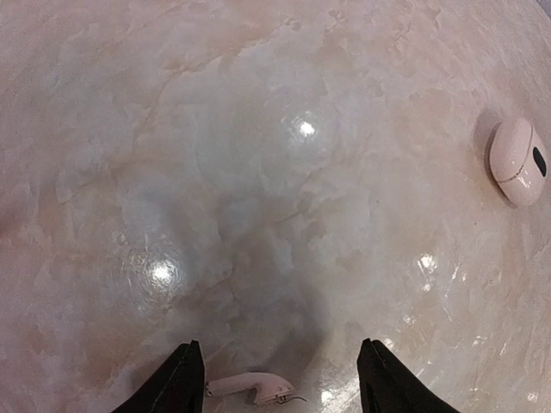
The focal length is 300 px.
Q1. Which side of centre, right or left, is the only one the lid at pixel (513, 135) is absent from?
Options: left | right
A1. left

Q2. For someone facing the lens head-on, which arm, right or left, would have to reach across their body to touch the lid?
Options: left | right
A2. right

